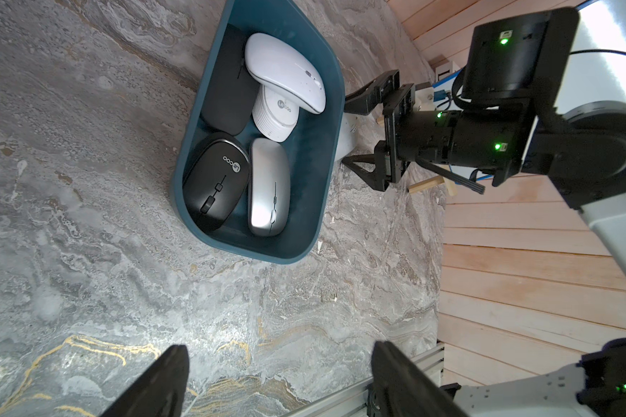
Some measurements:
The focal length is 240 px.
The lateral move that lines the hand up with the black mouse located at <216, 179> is 0.061 m left.
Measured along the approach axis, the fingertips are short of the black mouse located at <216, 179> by 0.158 m.
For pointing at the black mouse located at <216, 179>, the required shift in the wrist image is up.
